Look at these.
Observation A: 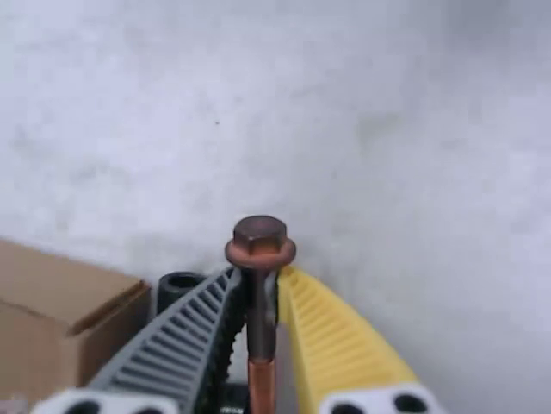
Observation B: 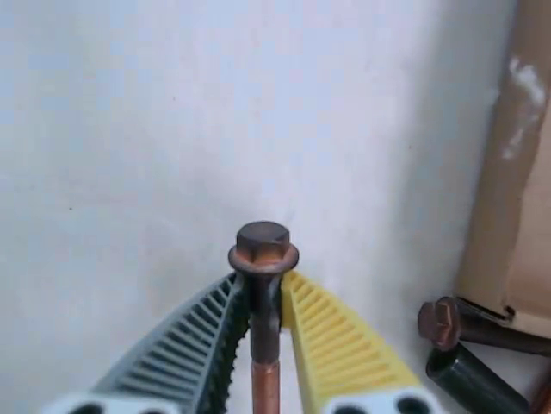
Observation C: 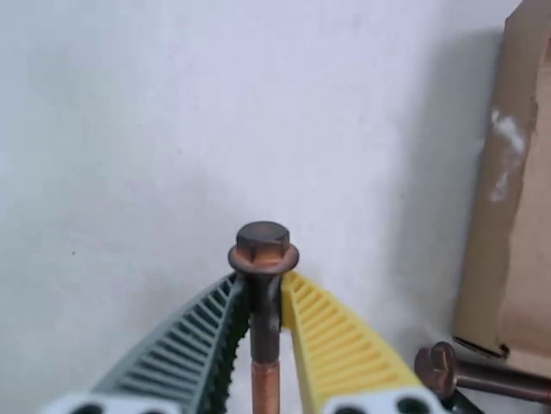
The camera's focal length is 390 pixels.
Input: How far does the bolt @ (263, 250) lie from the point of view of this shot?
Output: Maybe 11.8 cm.
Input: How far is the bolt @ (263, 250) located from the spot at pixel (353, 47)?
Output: 13.1 cm or so.
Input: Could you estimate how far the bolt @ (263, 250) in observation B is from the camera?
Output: Somewhere near 11.6 cm.
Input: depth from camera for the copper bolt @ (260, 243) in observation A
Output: The camera is 11.2 cm from the copper bolt @ (260, 243) in observation A.
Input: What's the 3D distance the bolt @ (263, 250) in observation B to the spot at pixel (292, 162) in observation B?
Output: About 6.7 cm.
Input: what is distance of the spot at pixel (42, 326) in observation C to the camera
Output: Roughly 16.7 cm.
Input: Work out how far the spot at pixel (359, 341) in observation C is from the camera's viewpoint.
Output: It's roughly 9.7 cm from the lens.
